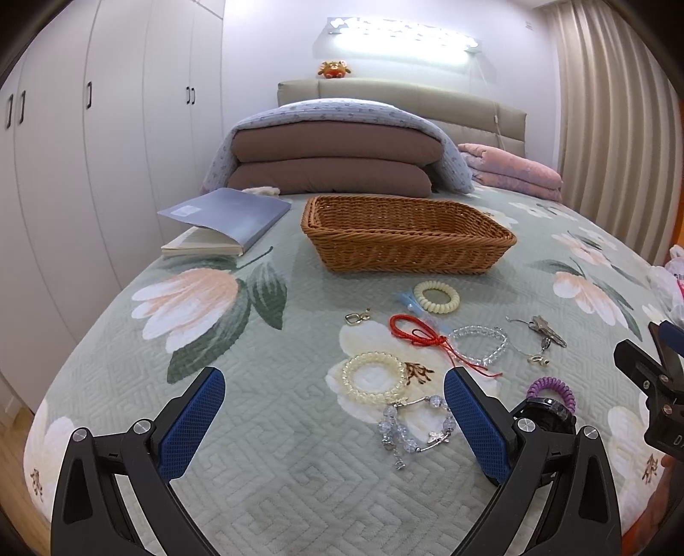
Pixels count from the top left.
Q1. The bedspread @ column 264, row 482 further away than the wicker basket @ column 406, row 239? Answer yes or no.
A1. No

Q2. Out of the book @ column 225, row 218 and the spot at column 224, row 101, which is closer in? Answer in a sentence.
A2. Out of the book @ column 225, row 218 and the spot at column 224, row 101, closest to the camera is the book @ column 225, row 218.

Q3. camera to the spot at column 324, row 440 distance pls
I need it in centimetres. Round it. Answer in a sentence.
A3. The depth of the spot at column 324, row 440 is 16 cm.

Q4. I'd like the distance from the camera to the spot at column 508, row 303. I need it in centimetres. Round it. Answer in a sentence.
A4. The range from the camera to the spot at column 508, row 303 is 28 cm.

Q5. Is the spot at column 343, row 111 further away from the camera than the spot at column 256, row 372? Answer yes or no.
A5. Yes

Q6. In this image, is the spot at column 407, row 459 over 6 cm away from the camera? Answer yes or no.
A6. Yes

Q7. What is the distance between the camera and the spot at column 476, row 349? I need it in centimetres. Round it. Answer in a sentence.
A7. The picture puts the spot at column 476, row 349 at a depth of 22 cm.

